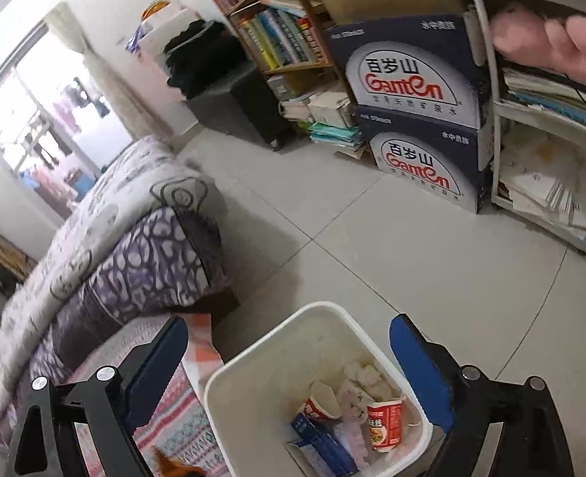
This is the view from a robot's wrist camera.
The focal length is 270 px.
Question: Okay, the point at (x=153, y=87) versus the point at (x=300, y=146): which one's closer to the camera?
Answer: point at (x=300, y=146)

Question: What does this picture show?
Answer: A robot gripper's two dark fingers reach over a white bin of discarded items on a tiled floor, with a patterned bed on the left and boxes and shelves at the back.

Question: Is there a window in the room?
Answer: Yes, there is.

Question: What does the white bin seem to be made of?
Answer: It seems to be made of plastic.

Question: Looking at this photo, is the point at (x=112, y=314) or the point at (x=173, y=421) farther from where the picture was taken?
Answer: point at (x=112, y=314)

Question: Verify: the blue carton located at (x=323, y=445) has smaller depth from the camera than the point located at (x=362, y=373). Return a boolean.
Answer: True

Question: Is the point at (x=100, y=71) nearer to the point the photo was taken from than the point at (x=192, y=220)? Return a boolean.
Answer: False

